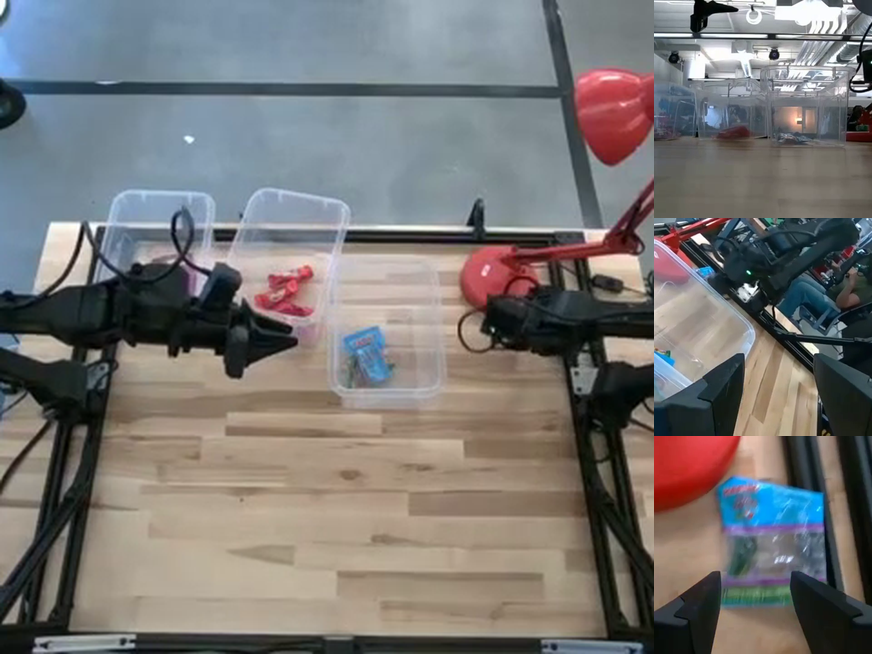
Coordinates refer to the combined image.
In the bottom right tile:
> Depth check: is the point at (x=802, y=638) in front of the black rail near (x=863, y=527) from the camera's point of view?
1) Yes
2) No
1)
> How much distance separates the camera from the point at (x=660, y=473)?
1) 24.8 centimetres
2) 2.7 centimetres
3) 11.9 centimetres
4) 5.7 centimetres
3)
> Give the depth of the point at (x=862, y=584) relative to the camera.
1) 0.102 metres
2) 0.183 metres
2)
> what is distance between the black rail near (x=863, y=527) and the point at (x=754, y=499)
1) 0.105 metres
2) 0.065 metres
1)
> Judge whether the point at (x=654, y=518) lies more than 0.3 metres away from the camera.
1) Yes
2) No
2)
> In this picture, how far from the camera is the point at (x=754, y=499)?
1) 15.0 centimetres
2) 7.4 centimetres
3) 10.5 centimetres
1)
